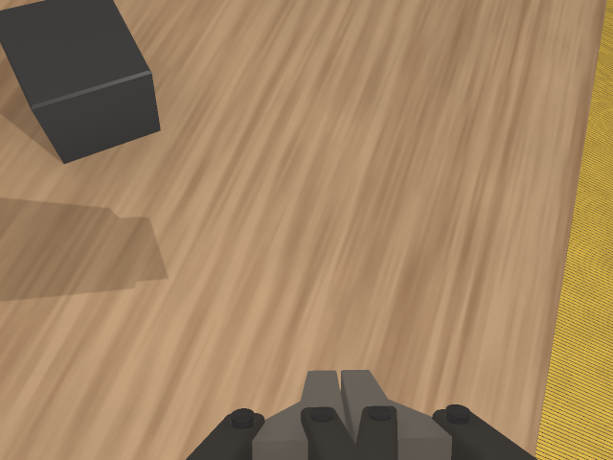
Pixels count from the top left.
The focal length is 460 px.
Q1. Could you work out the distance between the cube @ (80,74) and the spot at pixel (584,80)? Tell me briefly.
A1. It comes to 297 mm.

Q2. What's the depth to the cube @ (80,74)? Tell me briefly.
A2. That's 176 mm.

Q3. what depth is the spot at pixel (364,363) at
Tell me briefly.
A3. Around 210 mm.

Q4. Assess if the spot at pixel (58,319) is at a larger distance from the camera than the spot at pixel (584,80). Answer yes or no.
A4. No.

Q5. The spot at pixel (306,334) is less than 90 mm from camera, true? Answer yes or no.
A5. No.

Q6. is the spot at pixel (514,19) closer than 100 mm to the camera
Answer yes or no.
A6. No.

